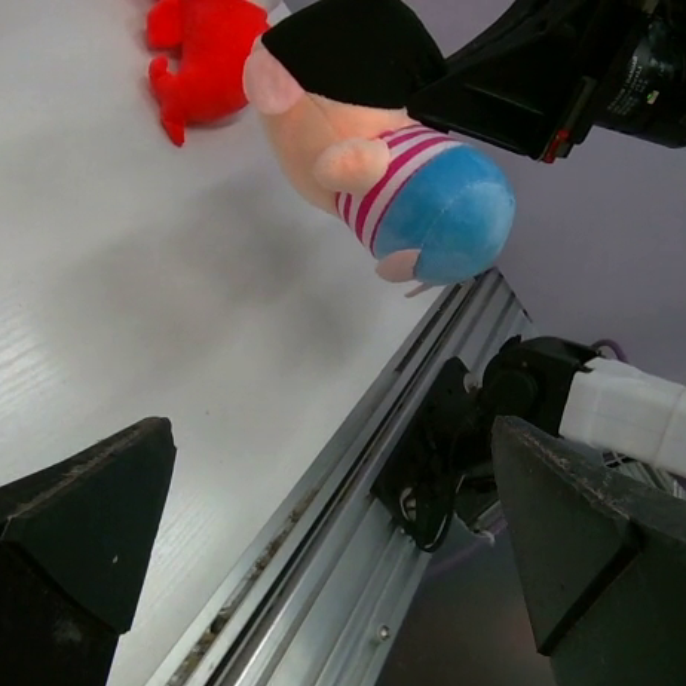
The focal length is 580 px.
How much further along its pointing direction must the tool tip go to reach the level of the small doll @ (331, 74) (inches)?

7.5 inches

